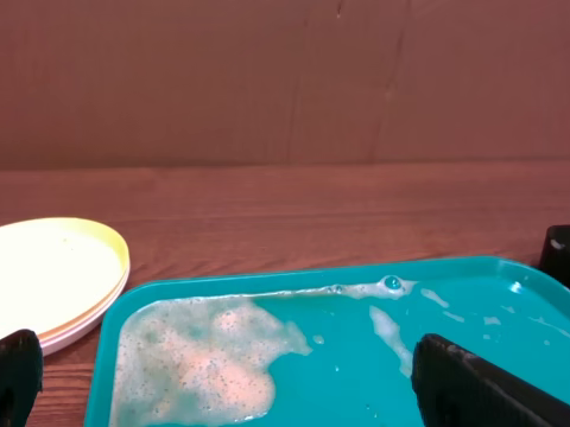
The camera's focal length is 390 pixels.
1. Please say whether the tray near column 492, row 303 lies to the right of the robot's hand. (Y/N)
Y.
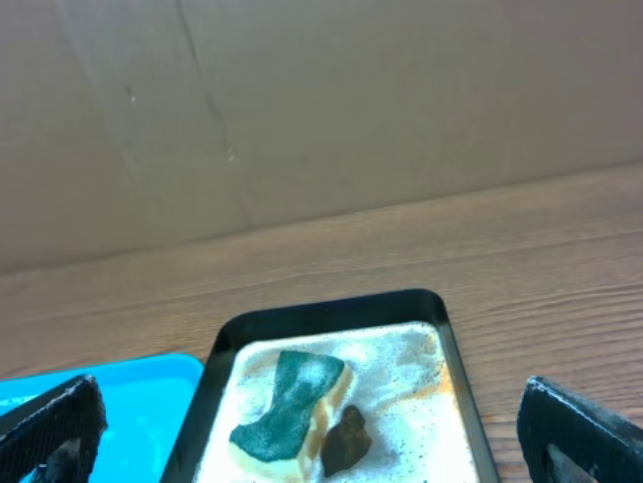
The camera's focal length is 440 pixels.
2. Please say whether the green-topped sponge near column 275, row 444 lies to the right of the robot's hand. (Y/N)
N.
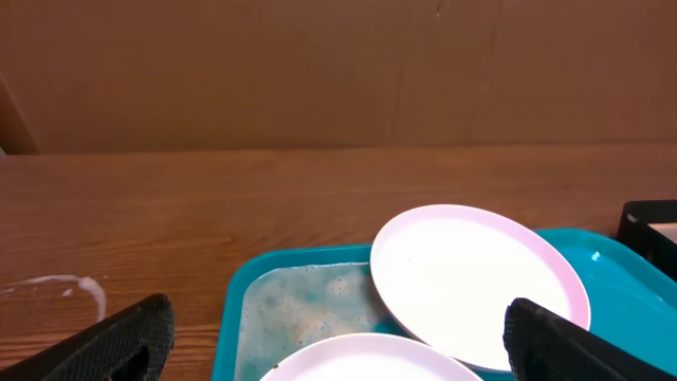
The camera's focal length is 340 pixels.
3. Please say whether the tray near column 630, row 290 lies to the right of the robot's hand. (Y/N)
Y.
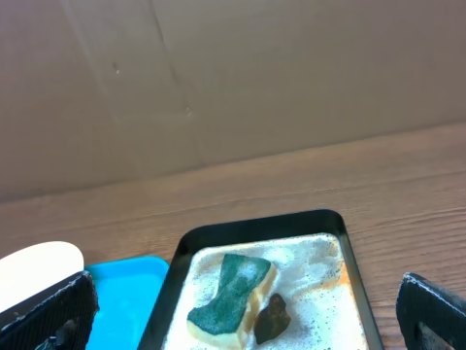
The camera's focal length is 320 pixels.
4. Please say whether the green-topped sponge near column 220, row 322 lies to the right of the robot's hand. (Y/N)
N.
